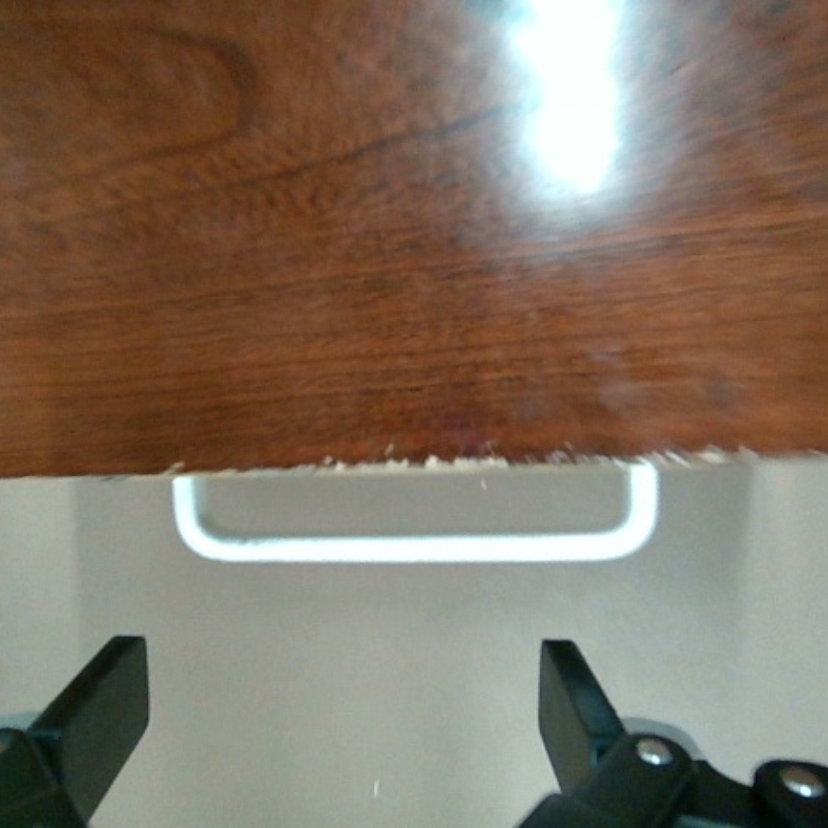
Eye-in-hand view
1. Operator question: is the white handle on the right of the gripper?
yes
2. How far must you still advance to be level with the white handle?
21cm
